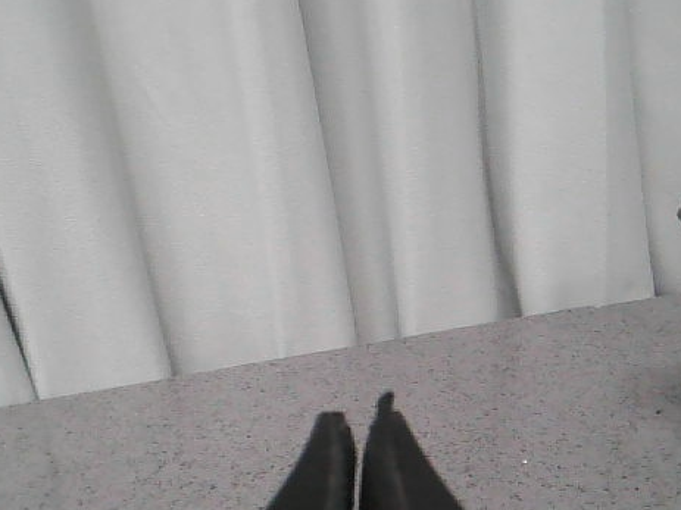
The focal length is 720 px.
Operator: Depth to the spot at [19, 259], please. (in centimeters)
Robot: 55.7
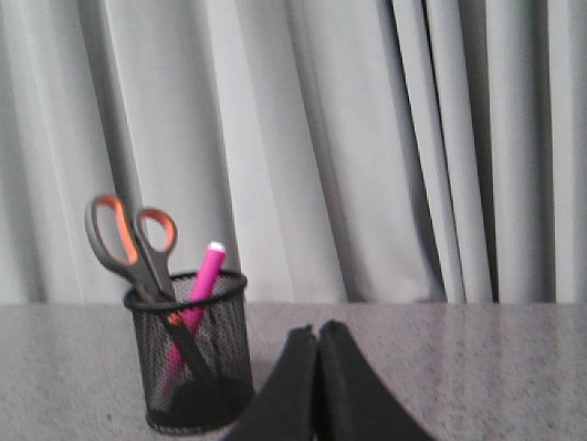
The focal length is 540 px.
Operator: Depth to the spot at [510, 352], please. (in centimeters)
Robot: 46.0
